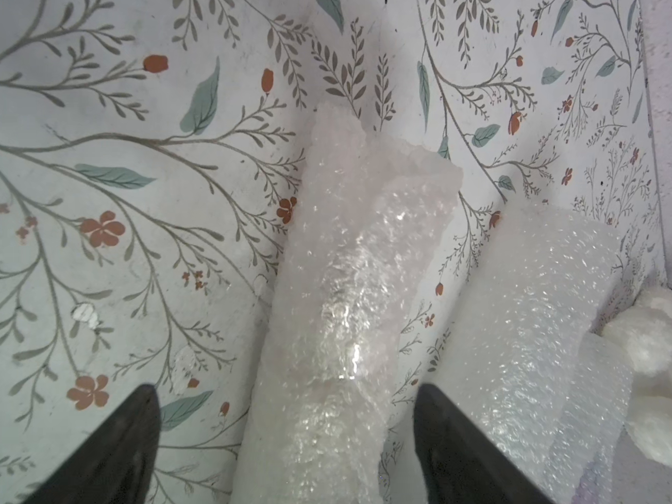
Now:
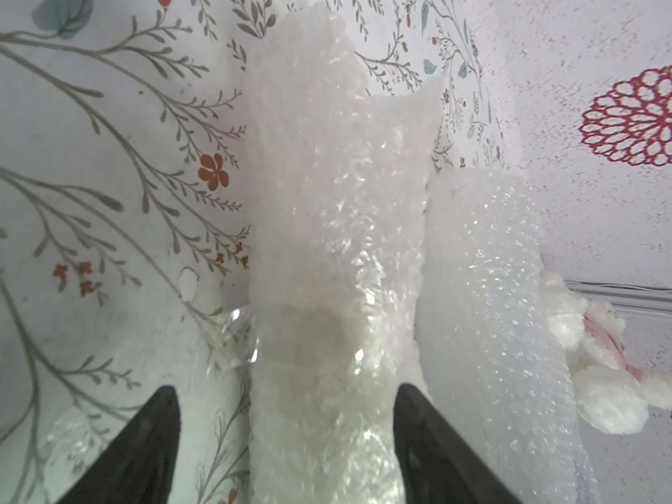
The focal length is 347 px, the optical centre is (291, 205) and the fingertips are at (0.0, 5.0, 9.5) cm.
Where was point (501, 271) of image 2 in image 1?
[544, 311]
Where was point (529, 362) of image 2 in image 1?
[541, 392]
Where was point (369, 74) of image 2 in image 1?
[460, 103]
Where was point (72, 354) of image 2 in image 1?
[189, 319]
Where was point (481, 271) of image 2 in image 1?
[524, 306]
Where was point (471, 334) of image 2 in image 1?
[495, 353]
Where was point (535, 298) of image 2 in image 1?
[574, 342]
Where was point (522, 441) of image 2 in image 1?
[508, 446]
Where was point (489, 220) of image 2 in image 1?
[550, 263]
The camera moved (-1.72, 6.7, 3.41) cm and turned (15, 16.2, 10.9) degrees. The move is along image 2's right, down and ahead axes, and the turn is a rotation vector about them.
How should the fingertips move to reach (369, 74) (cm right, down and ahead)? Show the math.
Match in image 1: (460, 103)
Lens distortion: small
Without the rotation = (460, 103) rotated by (-15, -16.2, -10.9) degrees = (335, 184)
Shift in y = 184 - 74 = 110 px
Pixels from centre = 184 - 205 = -21 px
Depth = (focal length * move down - pixels from centre * move ahead) / shift = (347 * 6.7 - (-21) * 3.41) / 110 = (2324.9 - (-71.61)) / 110 = 2396.51 / 110 = 21.8 cm
Right of the camera ≈ 4.9 cm
Down from the camera ≈ -7.7 cm
From the fingertips = (right, down, depth) - fingertips = (4.9, -7.7, 21.8) - (0.0, 5.0, 9.5) = (4.9, -12.7, 12.3) cm
Between the fingers? no
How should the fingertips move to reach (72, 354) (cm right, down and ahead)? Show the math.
Match in image 1: (189, 319)
Lens distortion: small
Without the rotation = (189, 319) rotated by (-15, -16.2, -10.9) degrees = (85, 493)
Shift in y = 493 - 354 = 139 px
Pixels from centre = 493 - 205 = 288 px
Depth = (focal length * move down - pixels from centre * move ahead) / shift = (347 * 6.7 - 288 * 3.41) / 139 = (2324.9 - 982.08) / 139 = 1342.82 / 139 = 9.7 cm
Right of the camera ≈ -6.1 cm
Down from the camera ≈ 3.9 cm
From the fingertips = (right, down, depth) - fingertips = (-6.1, 3.9, 9.7) - (0.0, 5.0, 9.5) = (-6.1, -1.1, 0.2) cm
Between the fingers? no
